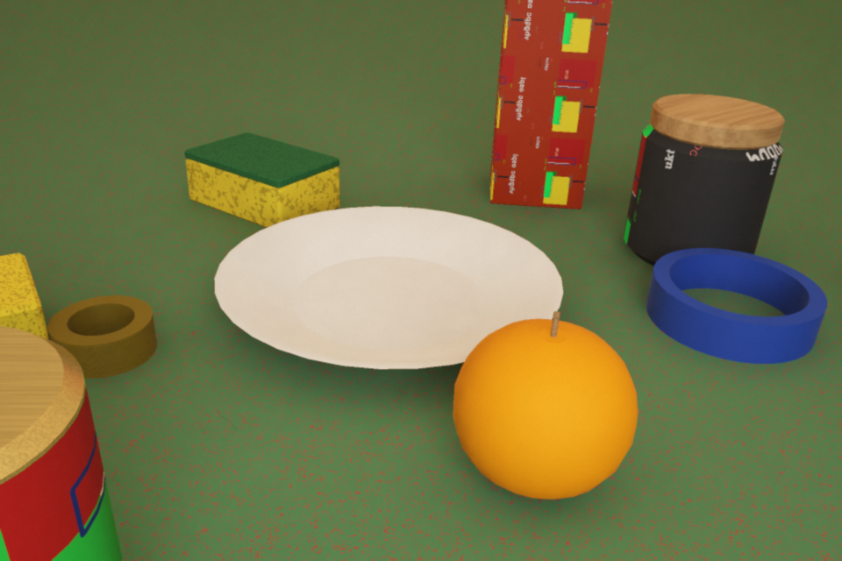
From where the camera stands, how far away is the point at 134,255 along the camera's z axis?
48.3cm

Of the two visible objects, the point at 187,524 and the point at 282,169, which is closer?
the point at 187,524

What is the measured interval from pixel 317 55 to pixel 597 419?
0.908 metres

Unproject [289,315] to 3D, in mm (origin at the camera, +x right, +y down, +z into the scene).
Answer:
(-73, 19, 412)

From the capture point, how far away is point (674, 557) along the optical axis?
278 millimetres

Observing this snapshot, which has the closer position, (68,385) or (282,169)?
(68,385)

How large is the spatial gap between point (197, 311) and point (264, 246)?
62 mm

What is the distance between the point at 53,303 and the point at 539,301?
276mm

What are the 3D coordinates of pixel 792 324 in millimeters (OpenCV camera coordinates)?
(194, 23, 387)

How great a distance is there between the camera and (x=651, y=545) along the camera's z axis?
0.283 metres

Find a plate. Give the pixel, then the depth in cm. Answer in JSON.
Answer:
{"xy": [384, 286], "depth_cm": 45.0}

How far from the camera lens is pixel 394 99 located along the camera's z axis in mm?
863

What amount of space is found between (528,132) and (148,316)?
310mm

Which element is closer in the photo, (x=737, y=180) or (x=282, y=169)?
(x=737, y=180)

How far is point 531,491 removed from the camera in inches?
11.00

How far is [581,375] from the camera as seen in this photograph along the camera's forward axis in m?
0.271

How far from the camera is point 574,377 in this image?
0.270 metres

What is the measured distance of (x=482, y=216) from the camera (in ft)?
1.843
